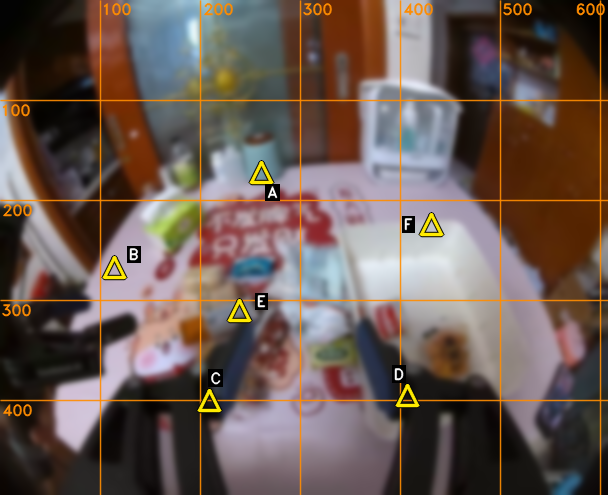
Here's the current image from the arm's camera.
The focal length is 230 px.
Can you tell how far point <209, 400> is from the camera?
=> Close to 6.6 cm.
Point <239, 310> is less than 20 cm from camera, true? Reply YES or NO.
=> NO
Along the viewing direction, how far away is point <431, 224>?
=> Depth: 37.0 cm.
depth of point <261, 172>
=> It's roughly 63.9 cm from the lens.
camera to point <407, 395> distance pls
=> Depth: 6.7 cm.
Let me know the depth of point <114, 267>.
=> The camera is 48.1 cm from point <114, 267>.
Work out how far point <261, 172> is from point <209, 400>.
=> Close to 66.0 cm.
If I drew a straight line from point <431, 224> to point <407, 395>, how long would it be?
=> I get 37.7 cm.
